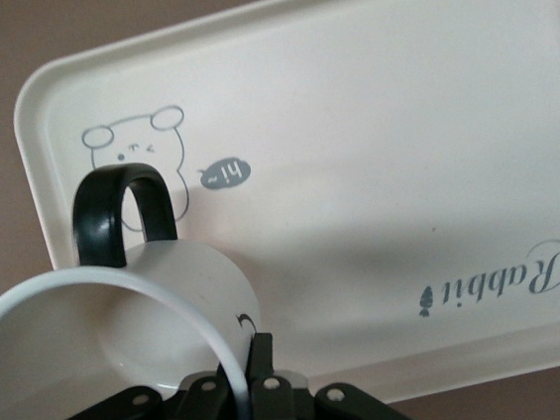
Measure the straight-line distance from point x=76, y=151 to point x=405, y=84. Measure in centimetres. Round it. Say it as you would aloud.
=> Nineteen centimetres.
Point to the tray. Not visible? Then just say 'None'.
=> x=400, y=118
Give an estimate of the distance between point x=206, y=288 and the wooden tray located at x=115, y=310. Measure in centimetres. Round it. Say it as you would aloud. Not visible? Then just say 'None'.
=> None
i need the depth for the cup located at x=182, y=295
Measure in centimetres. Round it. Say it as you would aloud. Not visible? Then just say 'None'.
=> Twelve centimetres.
